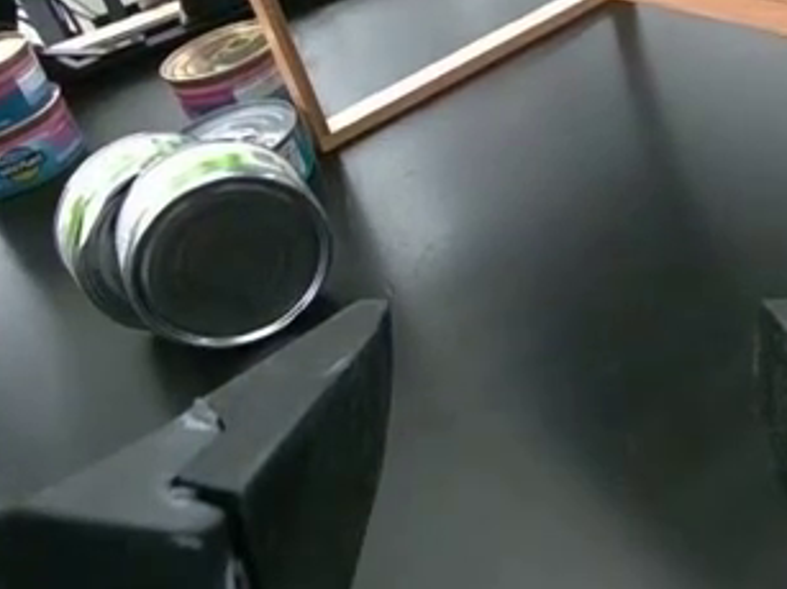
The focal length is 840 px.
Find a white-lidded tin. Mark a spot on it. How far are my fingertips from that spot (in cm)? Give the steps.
Where the fingertips would meet: at (575, 339), depth ≈ 10.9 cm
White-lidded tin: at (224, 239), depth ≈ 33.8 cm
Forward = object depth - fingertip depth = 33.8 - 10.9 = 22.9 cm
Right of the fingertips ≈ -12.0 cm
Down from the fingertips ≈ -0.2 cm
Distance = sqrt(forward^2 + right^2 + down^2) = sqrt(22.9^2 + (-12.0)^2 + (-0.2)^2) = 25.9 cm
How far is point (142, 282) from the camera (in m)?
0.33
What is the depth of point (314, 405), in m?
0.07
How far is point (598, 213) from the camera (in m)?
0.39
